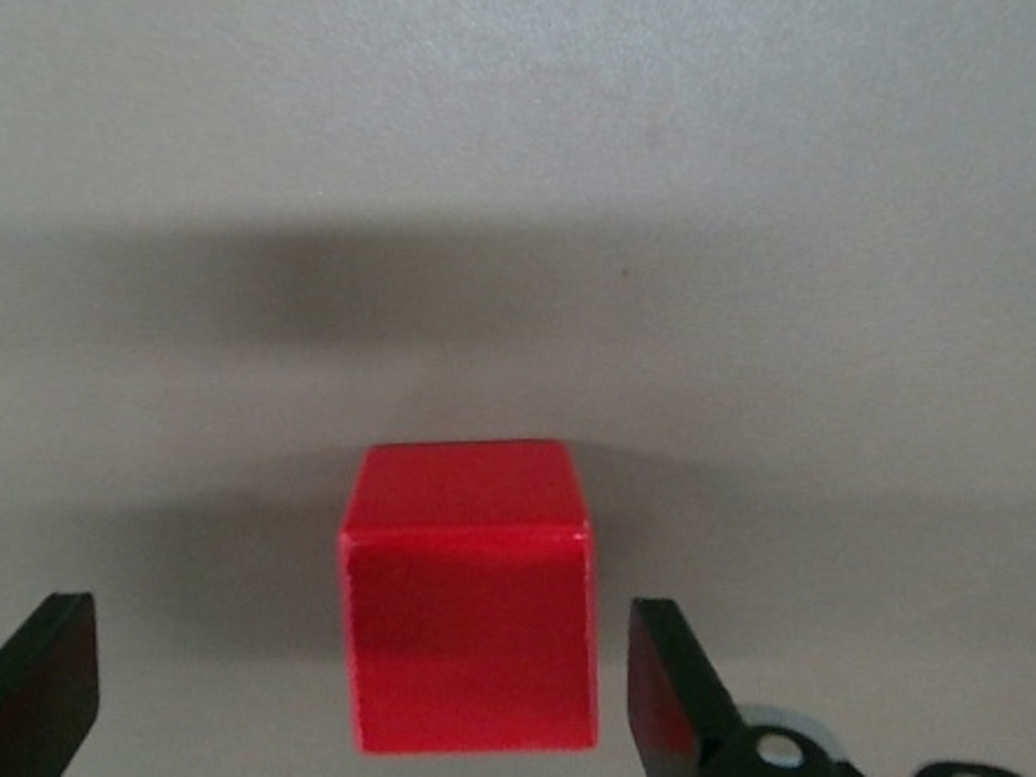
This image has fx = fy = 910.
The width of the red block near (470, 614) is 46 millimetres.
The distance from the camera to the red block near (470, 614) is 168 millimetres.
